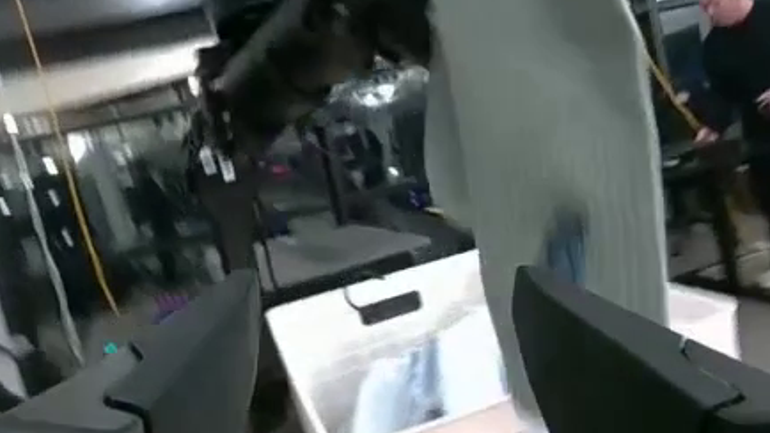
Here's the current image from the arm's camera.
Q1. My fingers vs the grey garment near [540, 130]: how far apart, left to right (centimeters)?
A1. Right: 6.8 centimeters

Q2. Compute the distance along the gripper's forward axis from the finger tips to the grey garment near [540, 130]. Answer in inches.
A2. 5.1 inches

